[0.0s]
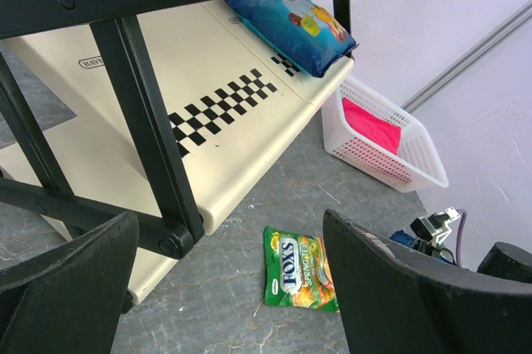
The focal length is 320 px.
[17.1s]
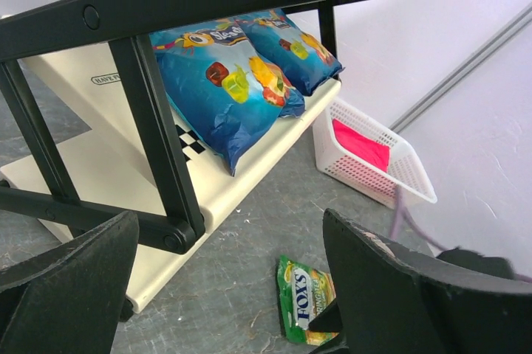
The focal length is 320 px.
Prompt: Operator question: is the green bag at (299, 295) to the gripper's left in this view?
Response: no

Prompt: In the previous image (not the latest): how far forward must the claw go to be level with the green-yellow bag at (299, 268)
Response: around 13.4 centimeters

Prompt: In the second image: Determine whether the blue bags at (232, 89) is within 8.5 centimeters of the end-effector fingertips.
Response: no

